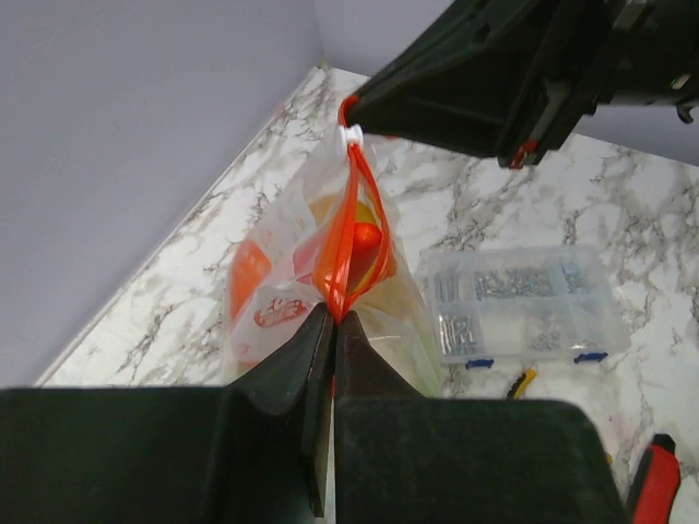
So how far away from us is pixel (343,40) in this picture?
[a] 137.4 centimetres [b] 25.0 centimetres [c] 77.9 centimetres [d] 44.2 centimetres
[c]
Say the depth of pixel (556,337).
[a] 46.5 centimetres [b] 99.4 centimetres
[a]
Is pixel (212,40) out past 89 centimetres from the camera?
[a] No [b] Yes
[a]
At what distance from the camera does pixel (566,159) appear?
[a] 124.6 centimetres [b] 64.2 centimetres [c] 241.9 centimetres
[b]
